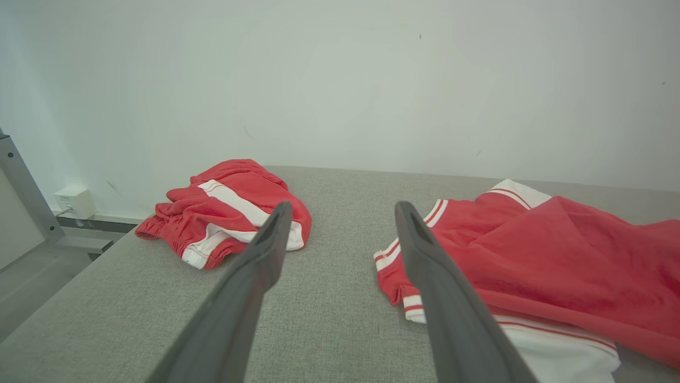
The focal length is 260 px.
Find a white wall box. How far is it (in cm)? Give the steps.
Location: (74, 201)
Opposite edges: (68, 186), (83, 219)
Size in the image = √((83 - 68)² + (219 - 186)²) = 36 px
True size ≈ 11.2 cm
Depth = focal length · true size / size in the image = 260 · 11.2 / 36 = 80.9 cm
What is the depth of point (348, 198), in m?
0.375
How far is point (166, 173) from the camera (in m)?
0.718
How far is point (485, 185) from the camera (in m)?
0.436
